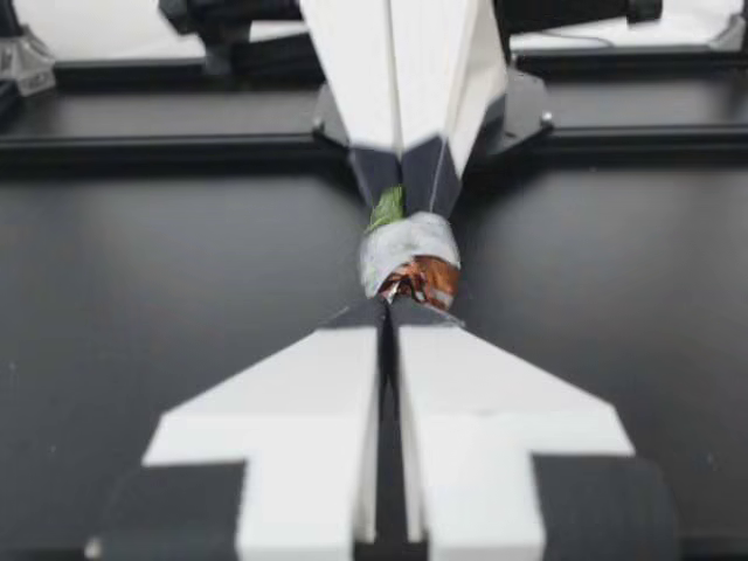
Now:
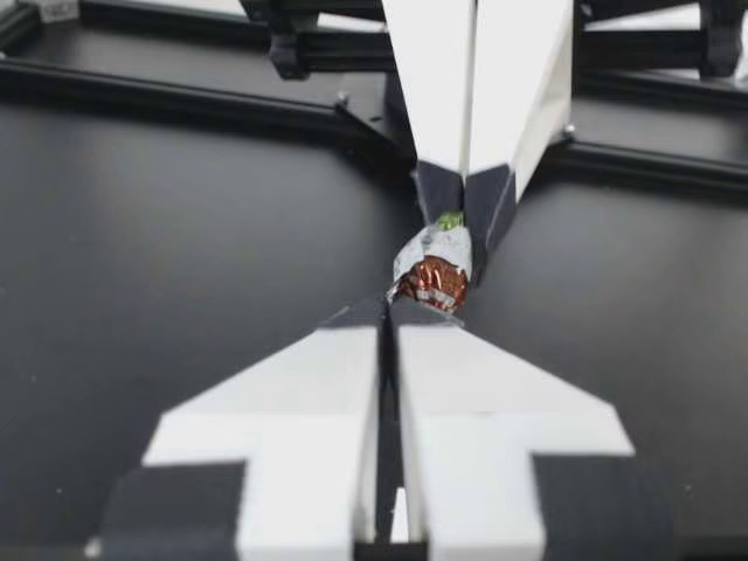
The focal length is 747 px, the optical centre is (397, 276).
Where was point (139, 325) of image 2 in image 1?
[152, 379]
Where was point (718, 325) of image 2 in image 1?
[723, 290]
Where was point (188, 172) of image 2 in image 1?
[181, 220]
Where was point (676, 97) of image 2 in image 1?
[652, 68]
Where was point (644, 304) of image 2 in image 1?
[646, 280]
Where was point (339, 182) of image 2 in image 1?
[329, 207]
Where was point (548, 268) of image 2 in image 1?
[546, 259]
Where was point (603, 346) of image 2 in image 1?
[611, 329]
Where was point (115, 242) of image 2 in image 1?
[119, 301]
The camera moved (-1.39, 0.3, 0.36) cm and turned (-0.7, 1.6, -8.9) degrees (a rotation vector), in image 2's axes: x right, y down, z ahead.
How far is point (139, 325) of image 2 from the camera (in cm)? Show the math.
In image 1: (152, 379)
Lens distortion: small
With the camera's turn undone = (152, 379) rotated by (0.7, -1.6, 8.9) degrees = (117, 330)
Shift in x = 117 − 139 = -22 px
Pixels from centre = 117 − 397 = -280 px
Depth = (focal length × move right − pixels from centre × move ahead) ÷ shift = (747 × (-1.39) − (-280) × 0.36) ÷ (-22) = (-1038.33 − (-100.8)) ÷ (-22) = -937.53 ÷ (-22) = 42.6 cm
